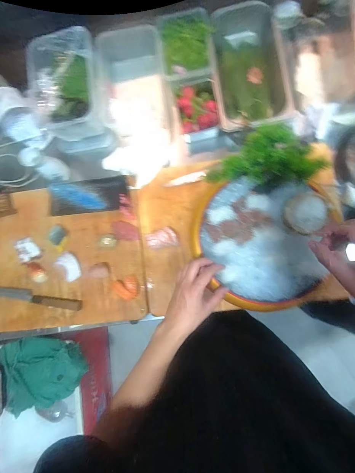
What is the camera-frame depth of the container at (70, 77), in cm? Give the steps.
Opposite edges: (54, 32), (71, 142)
True size across the view: about 29.8 cm
Size in pixels = sqrt((71 - 54)^2 + (142 - 32)^2) = 111 px
Focal length: about 220 px
Depth = focal length * true size / size in pixels = 220 * 29.8 / 111 = 59.1 cm
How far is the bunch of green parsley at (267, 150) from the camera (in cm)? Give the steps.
Opposite edges: (207, 175), (328, 163)
True size across the view: about 24.1 cm
Size in pixels = sqrt((328 - 207)^2 + (175 - 163)^2) = 122 px
Depth = focal length * true size / size in pixels = 220 * 24.1 / 122 = 43.5 cm
